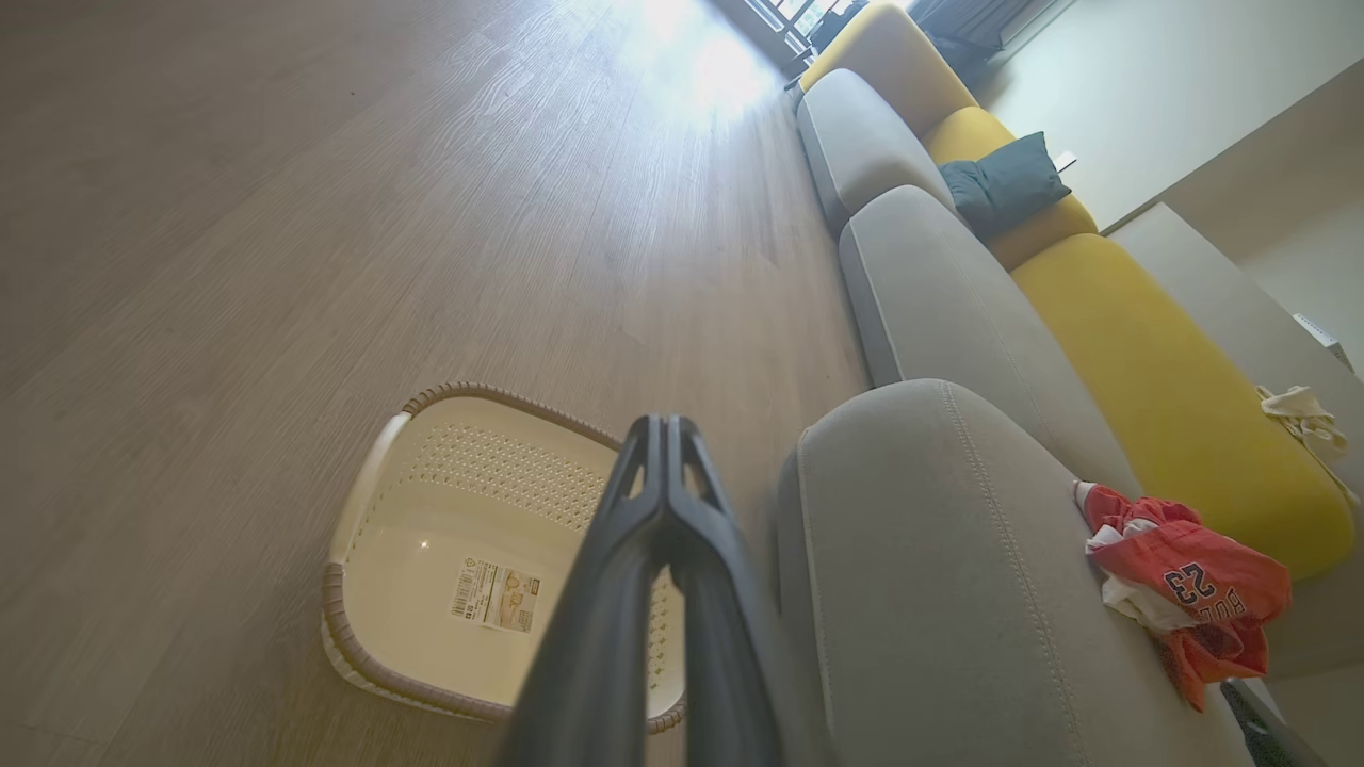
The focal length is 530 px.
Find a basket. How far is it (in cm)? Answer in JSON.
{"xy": [475, 493], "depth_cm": 52.1}
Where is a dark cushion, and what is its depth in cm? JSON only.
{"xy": [1006, 184], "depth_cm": 186.7}
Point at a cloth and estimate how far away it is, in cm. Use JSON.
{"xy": [1172, 560], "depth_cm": 47.8}
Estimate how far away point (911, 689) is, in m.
0.473
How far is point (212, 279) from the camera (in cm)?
49.7
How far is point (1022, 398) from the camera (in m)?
1.004
